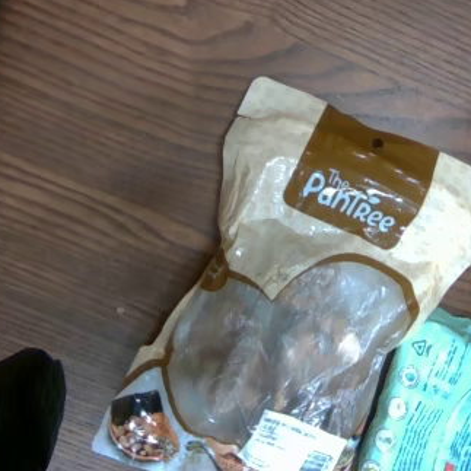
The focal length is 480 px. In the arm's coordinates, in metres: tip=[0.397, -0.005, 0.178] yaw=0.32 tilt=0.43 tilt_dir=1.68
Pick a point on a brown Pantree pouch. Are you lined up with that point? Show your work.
Brown Pantree pouch: at (359, 213)
Spot straight below the gripper: (257, 265)
Error right in the picture ≈ 0.054 m
Error up in the picture ≈ 0.025 m
Picture right, in the arm's axes = (cos(yaw), sin(yaw)) = (cos(0.32), sin(0.32)) = (0.949, 0.315)
Picture up, in the arm's axes = (-sin(yaw), cos(yaw)) = (-0.315, 0.949)
Move = error right × picture right + error up × picture up = 0.054 × (0.949, 0.315) + 0.025 × (-0.315, 0.949) = (0.043, 0.041) m
Target = tip + move = (0.397, -0.005) + (0.043, 0.041) = (0.440, 0.036) m
Distance to move = √(0.043² + 0.041²) = 0.059 m
Lined up (within 0.02 m)? 0.059 ≥ 0.02, so no
